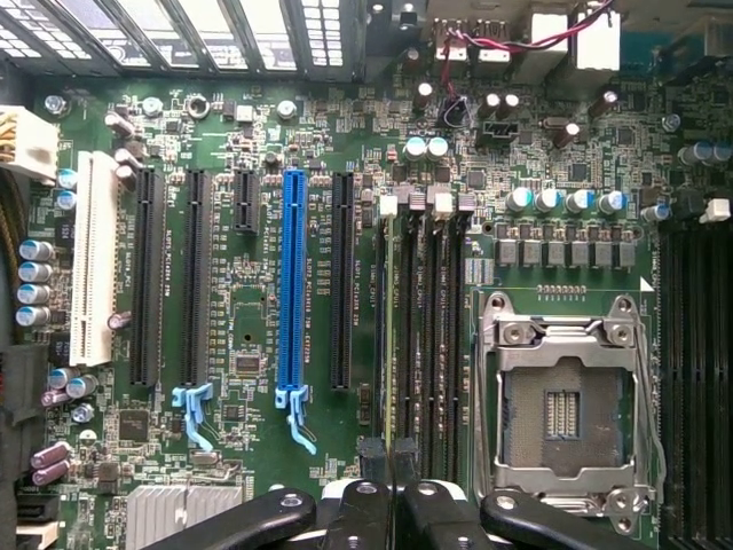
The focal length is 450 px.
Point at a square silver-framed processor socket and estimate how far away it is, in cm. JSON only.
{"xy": [562, 402], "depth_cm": 19.2}
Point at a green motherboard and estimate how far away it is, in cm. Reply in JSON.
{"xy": [251, 309], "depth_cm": 19.3}
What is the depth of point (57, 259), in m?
0.192
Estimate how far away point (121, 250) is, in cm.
19.2
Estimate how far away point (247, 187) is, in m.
0.189
